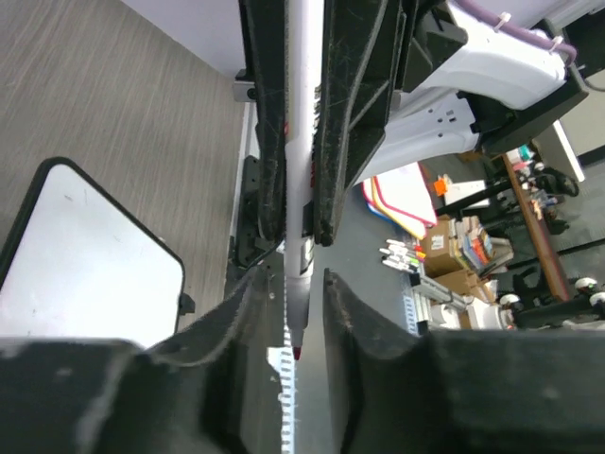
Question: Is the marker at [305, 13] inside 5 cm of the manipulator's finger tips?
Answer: nope

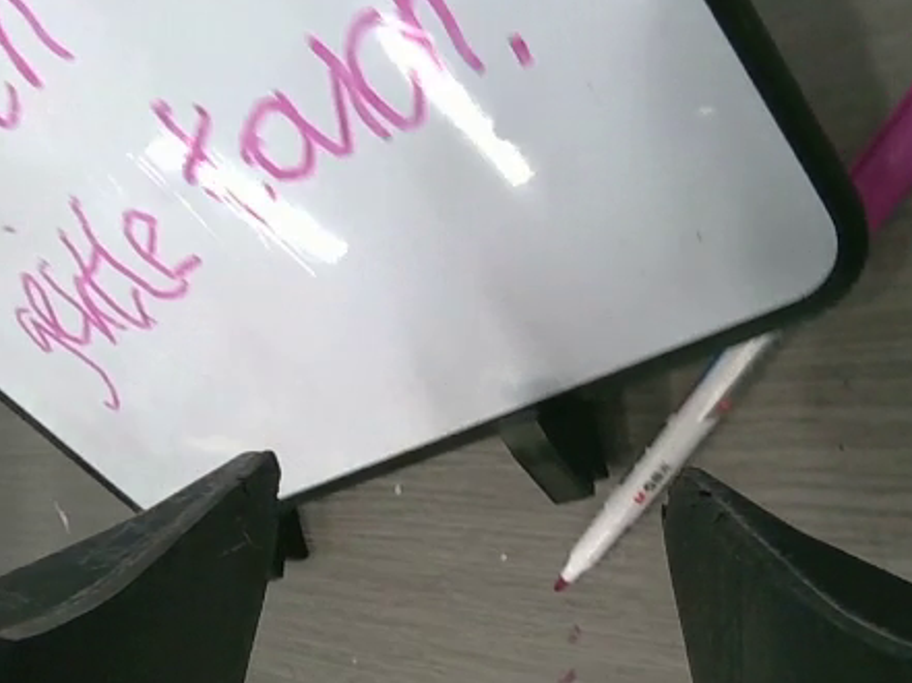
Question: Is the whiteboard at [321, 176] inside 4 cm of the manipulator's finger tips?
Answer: nope

